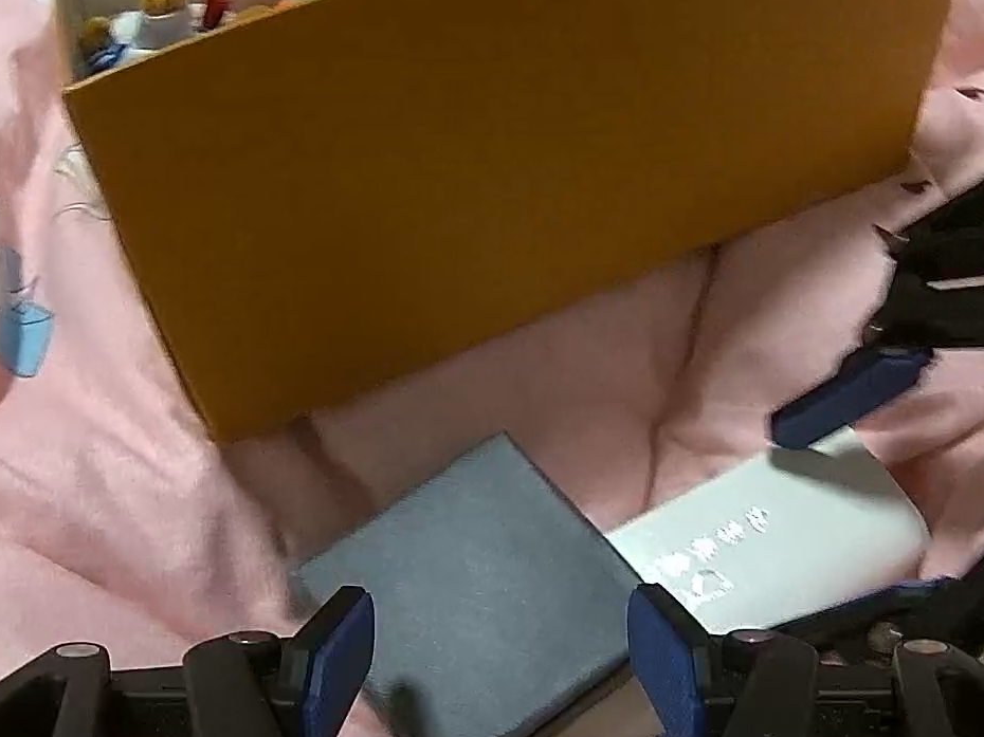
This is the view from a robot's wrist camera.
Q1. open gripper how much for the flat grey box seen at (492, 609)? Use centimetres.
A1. It's about 6.8 centimetres across.

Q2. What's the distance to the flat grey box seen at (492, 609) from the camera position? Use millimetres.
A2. Its depth is about 185 millimetres.

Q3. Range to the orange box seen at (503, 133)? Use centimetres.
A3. That's 18.9 centimetres.

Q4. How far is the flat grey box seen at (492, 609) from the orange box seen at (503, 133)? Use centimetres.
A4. Just about 11.7 centimetres.

